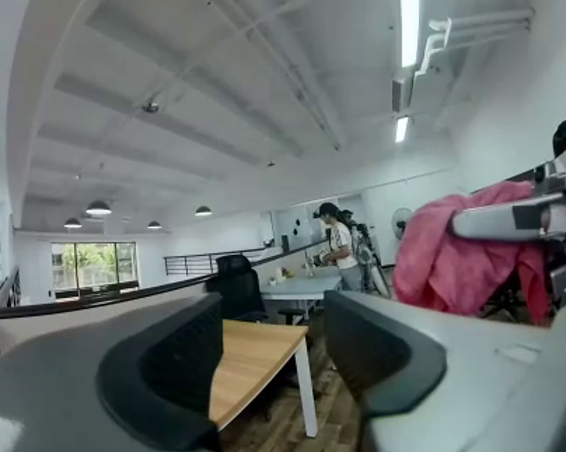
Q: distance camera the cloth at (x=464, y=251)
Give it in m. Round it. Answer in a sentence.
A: The estimated depth of the cloth at (x=464, y=251) from the camera is 0.15 metres.
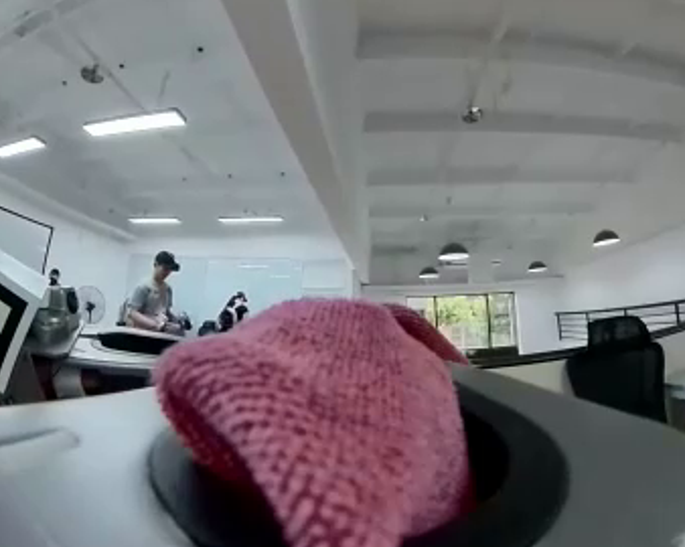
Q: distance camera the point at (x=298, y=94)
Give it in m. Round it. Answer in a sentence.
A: The estimated depth of the point at (x=298, y=94) from the camera is 1.17 metres.
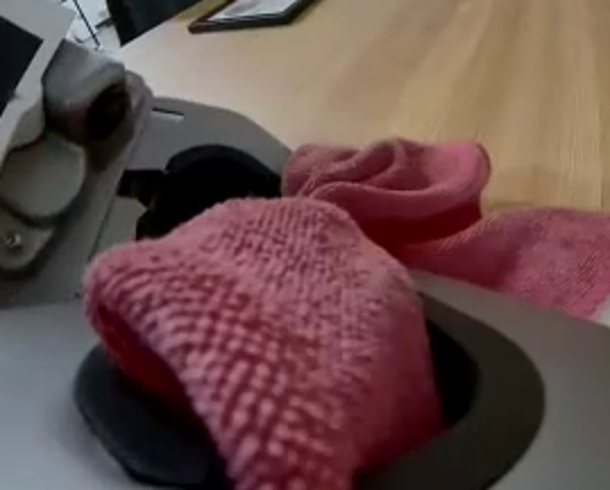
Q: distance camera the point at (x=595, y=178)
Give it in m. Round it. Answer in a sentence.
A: The estimated depth of the point at (x=595, y=178) from the camera is 0.15 metres.
